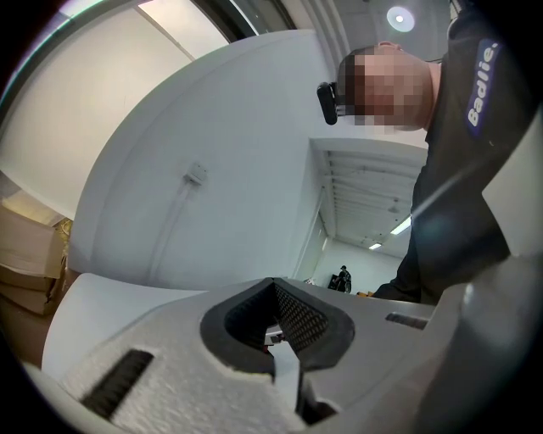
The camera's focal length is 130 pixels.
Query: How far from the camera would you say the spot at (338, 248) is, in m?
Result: Around 4.706 m.
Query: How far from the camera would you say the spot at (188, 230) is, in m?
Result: Around 0.529 m.
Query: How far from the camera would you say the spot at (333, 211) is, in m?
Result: Around 3.201 m.
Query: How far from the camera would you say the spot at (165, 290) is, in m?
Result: Around 0.382 m.
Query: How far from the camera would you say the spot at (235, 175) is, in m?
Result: Around 0.687 m.
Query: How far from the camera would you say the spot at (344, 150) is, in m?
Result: Around 1.269 m.
